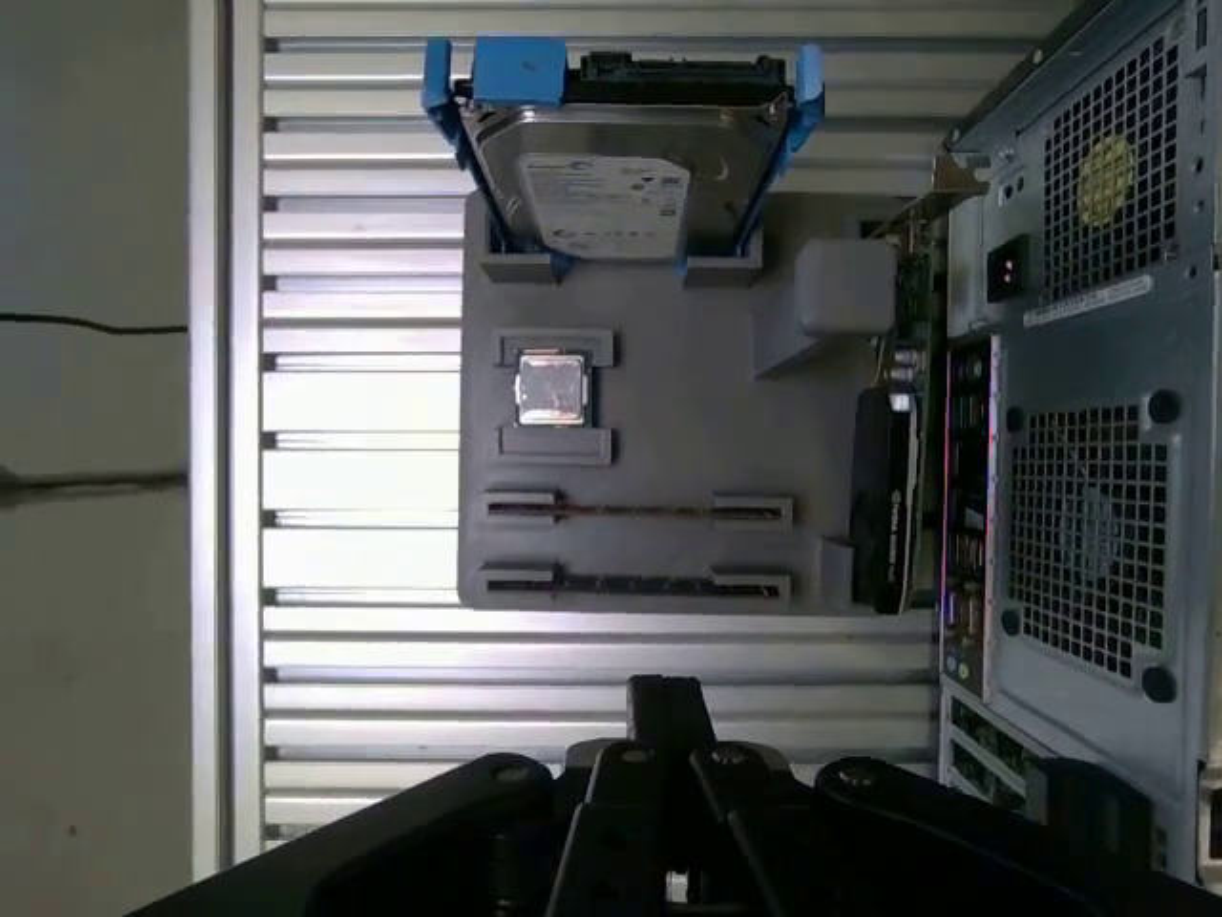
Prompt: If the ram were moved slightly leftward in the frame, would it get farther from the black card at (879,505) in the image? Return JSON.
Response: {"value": "yes"}

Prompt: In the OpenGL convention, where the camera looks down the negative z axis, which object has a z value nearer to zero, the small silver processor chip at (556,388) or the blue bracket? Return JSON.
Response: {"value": "the blue bracket"}

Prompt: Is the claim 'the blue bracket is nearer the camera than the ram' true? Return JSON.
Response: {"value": "yes"}

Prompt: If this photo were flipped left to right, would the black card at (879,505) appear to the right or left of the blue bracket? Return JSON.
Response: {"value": "left"}

